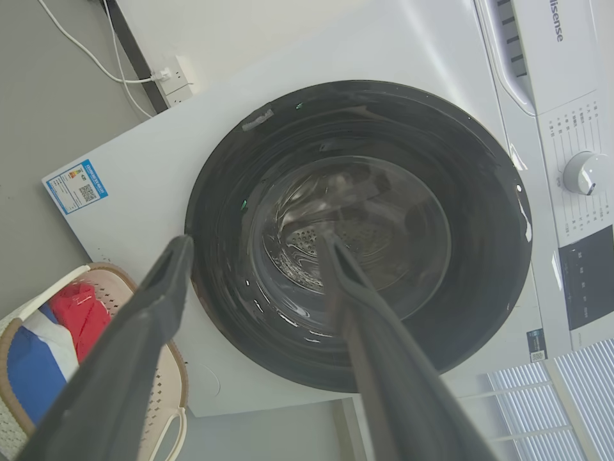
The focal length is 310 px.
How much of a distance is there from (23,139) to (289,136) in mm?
513

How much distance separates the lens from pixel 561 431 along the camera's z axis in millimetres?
1515

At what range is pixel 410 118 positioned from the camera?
40.3cm

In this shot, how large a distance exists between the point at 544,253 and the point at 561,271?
45 millimetres

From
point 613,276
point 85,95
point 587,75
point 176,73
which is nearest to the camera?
point 587,75

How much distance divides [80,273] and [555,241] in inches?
26.56

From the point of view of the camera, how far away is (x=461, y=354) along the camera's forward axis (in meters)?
0.503

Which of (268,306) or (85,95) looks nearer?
(268,306)

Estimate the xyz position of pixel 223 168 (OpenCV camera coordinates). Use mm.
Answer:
(-120, -89, 437)

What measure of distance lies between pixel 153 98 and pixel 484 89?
95.9 centimetres

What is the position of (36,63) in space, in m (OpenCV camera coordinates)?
(-0.579, -0.359, 0.577)

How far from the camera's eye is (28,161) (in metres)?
0.506

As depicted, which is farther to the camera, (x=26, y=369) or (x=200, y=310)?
(x=200, y=310)

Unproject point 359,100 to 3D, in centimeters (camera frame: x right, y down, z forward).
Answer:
(6.5, -16.3, 39.6)

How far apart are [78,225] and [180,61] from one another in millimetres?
680

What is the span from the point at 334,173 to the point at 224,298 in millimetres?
270

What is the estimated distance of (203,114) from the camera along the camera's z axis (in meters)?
0.439

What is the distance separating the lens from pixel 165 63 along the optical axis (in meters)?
0.955

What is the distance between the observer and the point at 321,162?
0.469m

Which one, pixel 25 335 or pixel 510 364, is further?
pixel 510 364

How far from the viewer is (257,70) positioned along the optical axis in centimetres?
41.0

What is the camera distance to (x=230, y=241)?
48.4 cm

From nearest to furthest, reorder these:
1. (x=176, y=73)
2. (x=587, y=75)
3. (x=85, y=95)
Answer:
(x=587, y=75)
(x=85, y=95)
(x=176, y=73)
